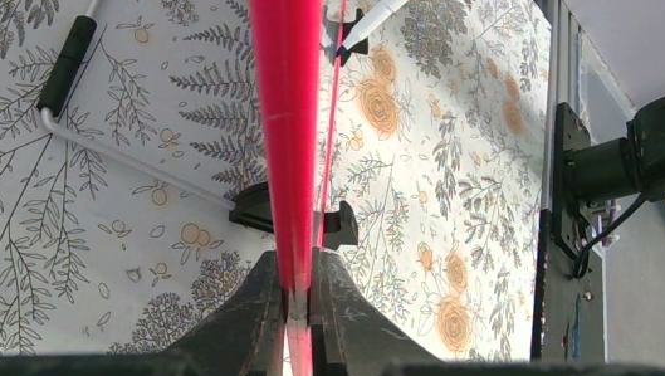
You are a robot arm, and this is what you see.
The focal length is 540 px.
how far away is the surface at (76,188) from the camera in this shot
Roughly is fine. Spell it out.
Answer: nine inches
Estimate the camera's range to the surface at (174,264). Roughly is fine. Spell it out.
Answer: ten inches
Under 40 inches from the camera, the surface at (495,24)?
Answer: yes
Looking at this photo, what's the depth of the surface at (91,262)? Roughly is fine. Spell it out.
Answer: nine inches
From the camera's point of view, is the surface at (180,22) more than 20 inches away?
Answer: no
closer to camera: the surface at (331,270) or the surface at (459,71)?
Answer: the surface at (331,270)
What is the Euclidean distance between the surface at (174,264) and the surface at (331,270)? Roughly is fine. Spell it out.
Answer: six inches
